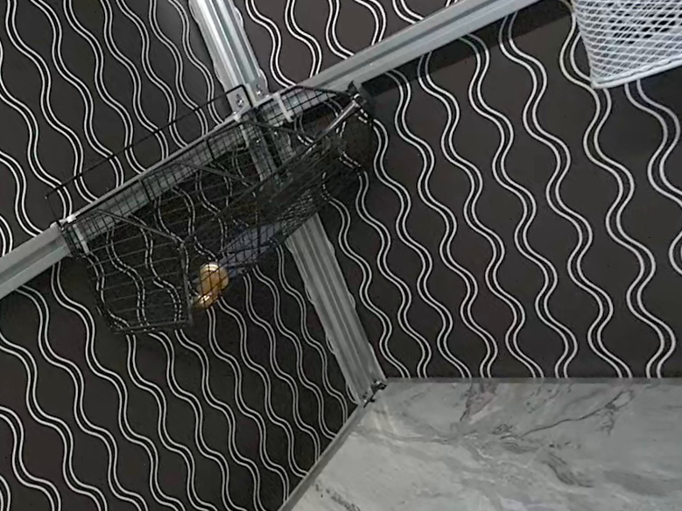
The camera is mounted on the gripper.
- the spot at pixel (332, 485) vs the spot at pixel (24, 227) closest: The spot at pixel (24, 227).
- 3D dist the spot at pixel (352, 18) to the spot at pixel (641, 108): 28.7 centimetres.
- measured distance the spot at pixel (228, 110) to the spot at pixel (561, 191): 38.3 centimetres.
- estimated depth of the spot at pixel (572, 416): 72.1 centimetres.
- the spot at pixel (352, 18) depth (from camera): 75.1 centimetres.
